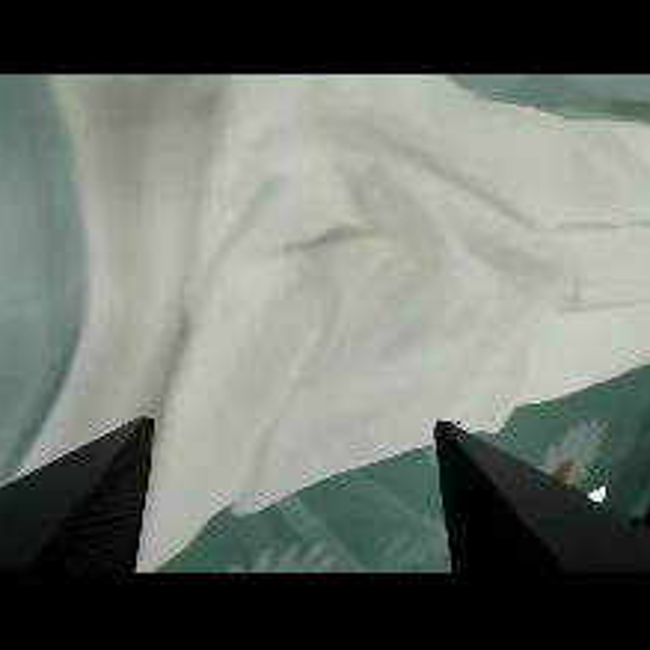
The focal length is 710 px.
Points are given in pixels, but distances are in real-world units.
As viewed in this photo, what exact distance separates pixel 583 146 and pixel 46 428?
0.279 m

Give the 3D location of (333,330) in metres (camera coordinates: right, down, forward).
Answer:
(0.004, 0.003, 0.302)

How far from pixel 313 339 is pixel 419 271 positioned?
60 mm

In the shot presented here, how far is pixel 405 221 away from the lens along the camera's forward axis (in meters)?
0.295

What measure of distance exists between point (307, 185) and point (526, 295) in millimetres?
193

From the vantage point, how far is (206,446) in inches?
11.33

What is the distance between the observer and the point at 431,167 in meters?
0.286

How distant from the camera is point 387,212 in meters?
0.286

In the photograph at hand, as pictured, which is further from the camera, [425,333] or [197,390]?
[425,333]

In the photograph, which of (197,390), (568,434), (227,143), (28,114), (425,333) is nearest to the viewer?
(28,114)

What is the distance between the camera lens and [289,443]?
12.83 inches

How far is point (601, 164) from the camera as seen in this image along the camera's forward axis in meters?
0.372

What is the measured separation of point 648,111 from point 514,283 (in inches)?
4.39

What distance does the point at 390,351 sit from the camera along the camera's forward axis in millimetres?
340

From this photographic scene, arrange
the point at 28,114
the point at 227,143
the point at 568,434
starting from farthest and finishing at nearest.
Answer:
the point at 568,434 > the point at 227,143 > the point at 28,114

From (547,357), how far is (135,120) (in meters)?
0.339

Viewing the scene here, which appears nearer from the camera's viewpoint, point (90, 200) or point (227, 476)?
point (90, 200)

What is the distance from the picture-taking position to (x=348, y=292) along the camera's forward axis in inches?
11.61

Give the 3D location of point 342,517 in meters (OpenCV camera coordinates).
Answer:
(0.010, 0.107, 0.393)

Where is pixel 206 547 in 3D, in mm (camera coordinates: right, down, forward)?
(-54, 102, 324)

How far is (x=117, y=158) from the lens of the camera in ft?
0.648

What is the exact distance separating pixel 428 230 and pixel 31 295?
169mm
